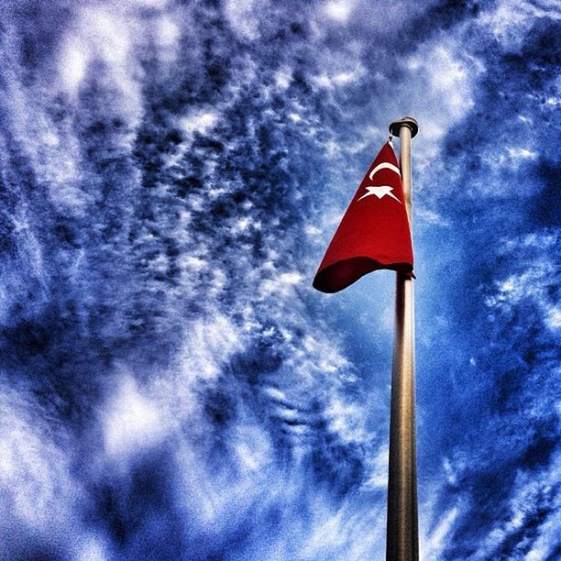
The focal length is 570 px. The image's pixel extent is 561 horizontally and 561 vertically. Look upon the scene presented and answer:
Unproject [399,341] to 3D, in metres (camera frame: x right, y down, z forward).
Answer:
(1.01, 0.52, 4.87)

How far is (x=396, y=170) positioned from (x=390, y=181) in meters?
0.26

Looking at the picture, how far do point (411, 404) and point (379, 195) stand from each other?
7.65 feet

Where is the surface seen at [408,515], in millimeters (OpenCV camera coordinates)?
(894, 1644, 4000)

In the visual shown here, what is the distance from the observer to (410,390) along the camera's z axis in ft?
15.0

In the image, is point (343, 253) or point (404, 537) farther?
point (343, 253)

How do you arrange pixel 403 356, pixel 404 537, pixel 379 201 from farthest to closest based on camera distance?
pixel 379 201 → pixel 403 356 → pixel 404 537

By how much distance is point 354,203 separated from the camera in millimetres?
6086

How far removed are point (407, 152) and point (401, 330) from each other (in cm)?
239

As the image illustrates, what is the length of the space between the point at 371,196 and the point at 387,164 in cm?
63

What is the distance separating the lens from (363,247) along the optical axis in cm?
520

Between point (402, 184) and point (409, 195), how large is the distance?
141mm

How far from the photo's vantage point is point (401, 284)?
525 centimetres

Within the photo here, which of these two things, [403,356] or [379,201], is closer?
[403,356]

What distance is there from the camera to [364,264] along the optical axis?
534cm

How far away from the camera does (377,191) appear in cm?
600

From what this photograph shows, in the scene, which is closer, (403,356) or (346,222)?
(403,356)

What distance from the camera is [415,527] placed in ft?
13.2

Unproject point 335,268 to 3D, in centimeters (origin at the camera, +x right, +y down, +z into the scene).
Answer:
(53, -12, 561)

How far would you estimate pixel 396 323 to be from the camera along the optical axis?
16.5 ft

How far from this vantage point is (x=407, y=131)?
6.61 m

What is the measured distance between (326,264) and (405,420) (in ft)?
5.56

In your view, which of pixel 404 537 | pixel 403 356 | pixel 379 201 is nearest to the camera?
pixel 404 537
